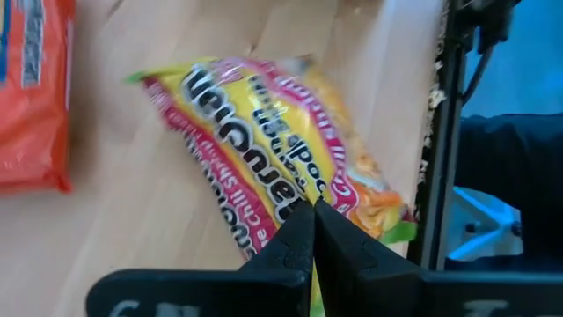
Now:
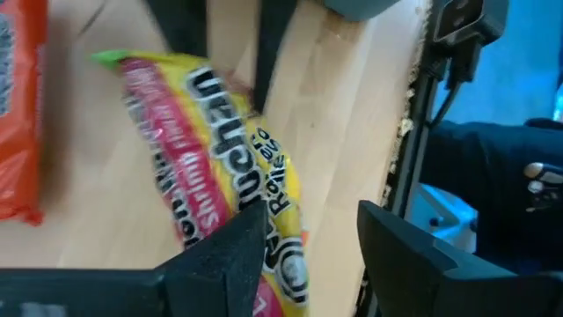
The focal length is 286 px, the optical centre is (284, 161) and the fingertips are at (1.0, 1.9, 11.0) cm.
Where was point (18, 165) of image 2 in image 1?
[50, 131]
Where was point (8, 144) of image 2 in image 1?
[39, 111]
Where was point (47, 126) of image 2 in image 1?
[75, 100]
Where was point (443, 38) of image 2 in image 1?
[469, 3]
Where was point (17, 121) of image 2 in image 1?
[47, 89]
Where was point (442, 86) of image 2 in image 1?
[471, 55]
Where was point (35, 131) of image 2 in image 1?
[65, 100]
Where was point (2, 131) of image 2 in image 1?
[33, 98]
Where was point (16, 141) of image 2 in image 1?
[46, 108]
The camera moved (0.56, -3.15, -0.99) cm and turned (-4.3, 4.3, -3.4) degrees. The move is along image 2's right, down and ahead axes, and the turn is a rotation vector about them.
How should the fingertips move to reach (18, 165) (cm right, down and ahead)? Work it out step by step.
Match in image 1: (50, 131)
Lens distortion: small
With the camera's turn undone = (50, 131) rotated by (4.3, -4.3, 3.4) degrees = (11, 91)
Parallax in y = 91 - 165 = -74 px
Pixels from centre = 91 - 161 = -70 px
Depth = (focal length * move down - pixels from centre * move ahead) / parallax = (286 * (-3.15) - (-70) * (-0.99)) / (-74) = (-900.9 - 69.3) / (-74) = -970.2 / (-74) = 13.1 cm
Right of the camera = (x - centre x) * depth / focal length = (18 - 284) * 13.1 / 286 = -12.2 cm
Down from the camera = (y - centre y) * depth / focal length = (165 - 161) * 13.1 / 286 = 0.2 cm
From the fingertips = (right, down, depth) - fingertips = (-12.2, 0.2, 13.1) - (1.0, 1.9, 11.0) = (-13.2, -1.7, 2.1) cm
Between the fingers? no
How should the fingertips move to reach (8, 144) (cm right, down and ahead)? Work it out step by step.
Match in image 1: (39, 111)
Lens distortion: small
With the camera's turn undone = (39, 111) rotated by (4.3, -4.3, 3.4) degrees = (-2, 67)
Parallax in y = 67 - 144 = -77 px
Pixels from centre = 67 - 161 = -94 px
Depth = (focal length * move down - pixels from centre * move ahead) / parallax = (286 * (-3.15) - (-94) * (-0.99)) / (-77) = (-900.9 - 93.06) / (-77) = -993.96 / (-77) = 12.9 cm
Right of the camera: about -12.6 cm
Down from the camera: about -0.8 cm
From the fingertips = (right, down, depth) - fingertips = (-12.6, -0.8, 12.9) - (1.0, 1.9, 11.0) = (-13.6, -2.7, 1.9) cm
Between the fingers? no
